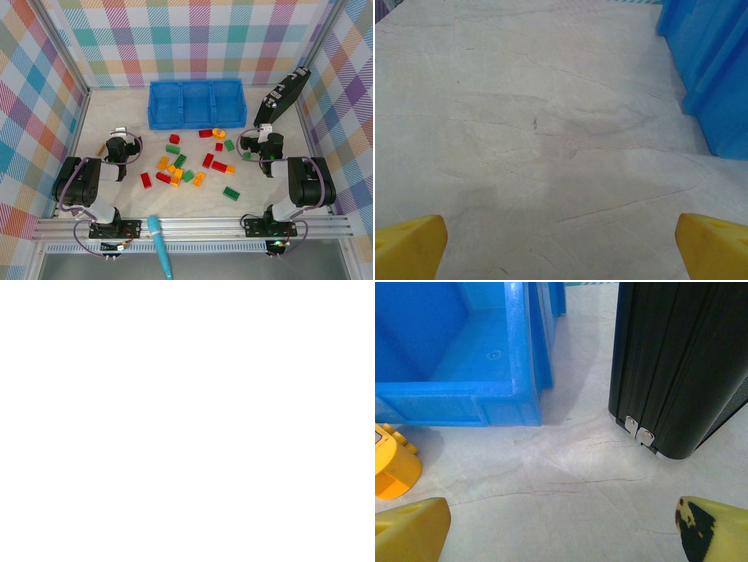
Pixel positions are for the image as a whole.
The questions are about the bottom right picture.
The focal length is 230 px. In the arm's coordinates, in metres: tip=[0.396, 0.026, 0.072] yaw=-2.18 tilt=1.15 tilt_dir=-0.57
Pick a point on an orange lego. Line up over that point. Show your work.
Orange lego: pixel (392, 469)
Where the gripper would land: (571, 542)
Offset right in the picture ≈ -0.119 m
Offset up in the picture ≈ 0.043 m
Picture right, in the arm's axes = (cos(yaw), sin(yaw)) = (cos(-2.18), sin(-2.18)) = (-0.572, -0.820)
Picture up, in the arm's axes = (-sin(yaw), cos(yaw)) = (0.820, -0.572)
Move = offset right × picture right + offset up × picture up = -0.119 × (-0.572, -0.820) + 0.043 × (0.820, -0.572) = (0.103, 0.073) m
New position = tip + move = (0.396, 0.026) + (0.103, 0.073) = (0.499, 0.099) m
Length of the move = √(0.103² + 0.073²) = 0.126 m
Lined up before the move (within 0.02 m)? 0.126 ≥ 0.02, so no
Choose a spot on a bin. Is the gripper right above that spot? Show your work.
Bin: pixel (462, 369)
Where the gripper would land: (571, 542)
Offset right in the picture ≈ -0.111 m
Offset up in the picture ≈ 0.171 m
Picture right, in the arm's axes = (cos(yaw), sin(yaw)) = (cos(-2.18), sin(-2.18)) = (-0.572, -0.820)
Picture up, in the arm's axes = (-sin(yaw), cos(yaw)) = (0.820, -0.572)
Move = offset right × picture right + offset up × picture up = -0.111 × (-0.572, -0.820) + 0.171 × (0.820, -0.572) = (0.204, -0.007) m
New position = tip + move = (0.396, 0.026) + (0.204, -0.007) = (0.600, 0.019) m
Length of the move = √(0.204² + (-0.007)²) = 0.204 m
Lined up (within 0.02 m)? 0.204 ≥ 0.02, so no
